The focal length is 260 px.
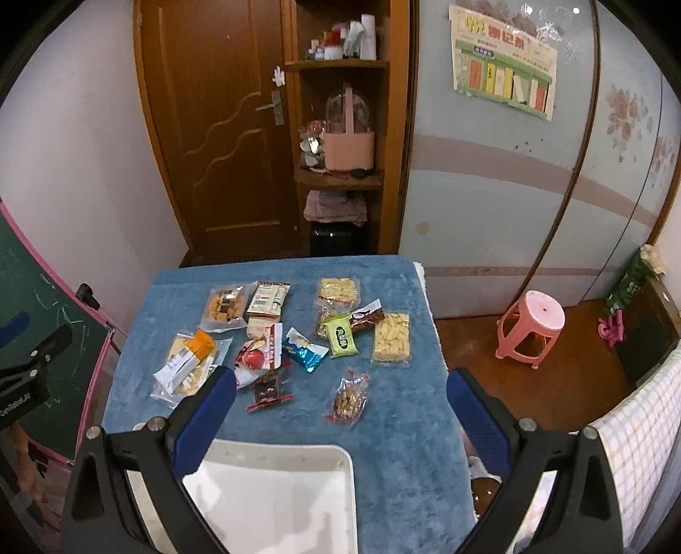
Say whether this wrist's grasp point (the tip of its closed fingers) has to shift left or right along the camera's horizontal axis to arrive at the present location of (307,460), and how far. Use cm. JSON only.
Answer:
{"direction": "left", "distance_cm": 4.7}

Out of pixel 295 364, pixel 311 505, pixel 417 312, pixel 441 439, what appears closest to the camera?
pixel 311 505

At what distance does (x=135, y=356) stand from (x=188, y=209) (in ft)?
4.360

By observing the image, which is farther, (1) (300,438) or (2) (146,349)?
(2) (146,349)

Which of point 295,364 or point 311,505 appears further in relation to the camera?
point 295,364

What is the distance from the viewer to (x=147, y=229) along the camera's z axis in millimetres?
1148

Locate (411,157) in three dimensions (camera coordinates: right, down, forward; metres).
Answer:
(0.208, -0.403, 0.678)

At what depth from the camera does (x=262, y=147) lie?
118.8 cm

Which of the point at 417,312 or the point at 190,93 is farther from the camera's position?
the point at 190,93

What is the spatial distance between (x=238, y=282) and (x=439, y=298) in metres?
0.927

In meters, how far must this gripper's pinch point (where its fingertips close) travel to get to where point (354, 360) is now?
0.305

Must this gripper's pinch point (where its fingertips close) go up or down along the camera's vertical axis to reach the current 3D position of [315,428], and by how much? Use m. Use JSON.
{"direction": "down", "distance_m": 0.162}

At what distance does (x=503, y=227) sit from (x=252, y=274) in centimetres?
91.6

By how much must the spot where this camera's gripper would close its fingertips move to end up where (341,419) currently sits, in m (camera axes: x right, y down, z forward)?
(-0.001, 0.144, 0.215)

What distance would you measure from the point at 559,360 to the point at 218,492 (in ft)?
5.313

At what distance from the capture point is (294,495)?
0.902 feet

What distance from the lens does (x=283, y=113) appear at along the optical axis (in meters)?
1.054

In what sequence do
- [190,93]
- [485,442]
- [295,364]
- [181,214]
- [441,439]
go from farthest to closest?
1. [181,214]
2. [190,93]
3. [295,364]
4. [441,439]
5. [485,442]

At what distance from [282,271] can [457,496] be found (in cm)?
54.8

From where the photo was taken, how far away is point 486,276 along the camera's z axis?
3.496 ft

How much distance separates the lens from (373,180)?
0.818m

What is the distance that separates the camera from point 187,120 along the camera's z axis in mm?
996

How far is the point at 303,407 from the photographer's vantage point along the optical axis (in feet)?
1.211

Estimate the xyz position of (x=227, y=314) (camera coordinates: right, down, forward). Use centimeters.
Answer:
(-21.5, 4.0, 45.6)

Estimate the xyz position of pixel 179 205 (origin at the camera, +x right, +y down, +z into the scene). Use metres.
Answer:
(-1.047, -0.566, 1.385)

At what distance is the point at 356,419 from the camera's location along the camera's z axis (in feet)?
1.160

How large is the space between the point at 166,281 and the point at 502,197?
3.600 ft
